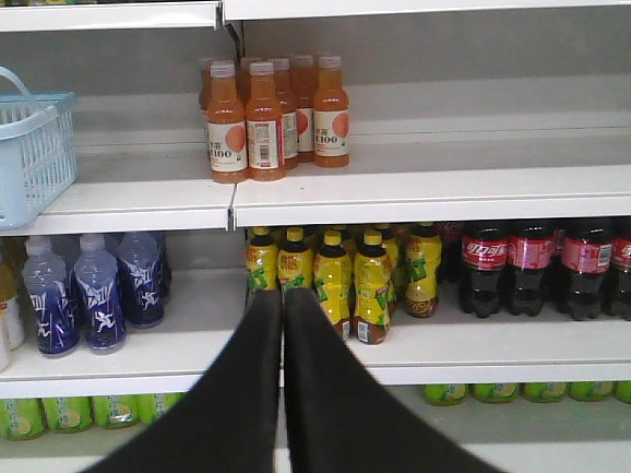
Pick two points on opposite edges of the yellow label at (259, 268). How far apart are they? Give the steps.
True span ~ 5.5 cm
Edges: (247, 268), (276, 268)
Apparent span = 276 - 247 = 29 px
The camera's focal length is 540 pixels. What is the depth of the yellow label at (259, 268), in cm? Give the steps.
Distance from the camera = focal length * true span / apparent span = 540 * 5.5 / 29 = 102.4 cm
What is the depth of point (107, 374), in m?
0.93
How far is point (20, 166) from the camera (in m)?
0.74
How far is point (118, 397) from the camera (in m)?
1.11
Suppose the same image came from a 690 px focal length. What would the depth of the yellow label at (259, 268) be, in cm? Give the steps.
Distance from the camera = focal length * true span / apparent span = 690 * 5.5 / 29 = 130.9 cm
